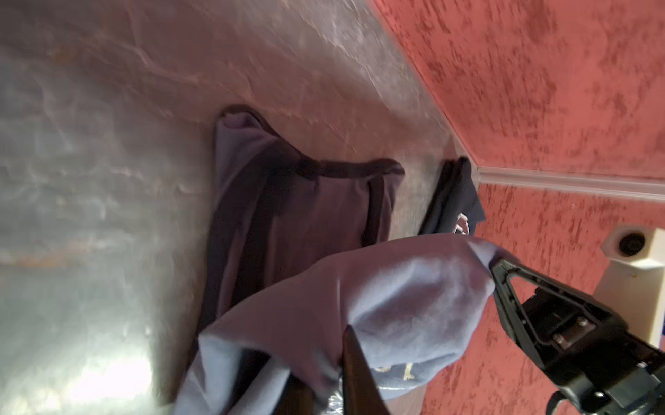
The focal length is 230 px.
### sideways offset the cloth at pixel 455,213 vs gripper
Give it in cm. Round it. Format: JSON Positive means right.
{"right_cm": 23}

